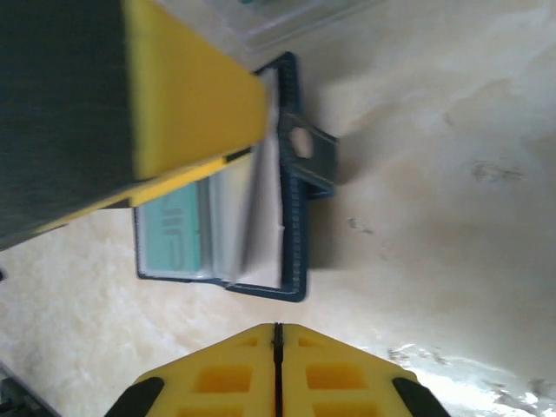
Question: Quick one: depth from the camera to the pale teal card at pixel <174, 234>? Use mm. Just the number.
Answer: 197

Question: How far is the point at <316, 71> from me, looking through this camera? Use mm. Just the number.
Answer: 159

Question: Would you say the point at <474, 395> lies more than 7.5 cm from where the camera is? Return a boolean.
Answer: true

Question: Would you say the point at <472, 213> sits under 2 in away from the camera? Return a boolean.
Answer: false

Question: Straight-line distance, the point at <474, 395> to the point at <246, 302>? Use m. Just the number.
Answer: 0.11

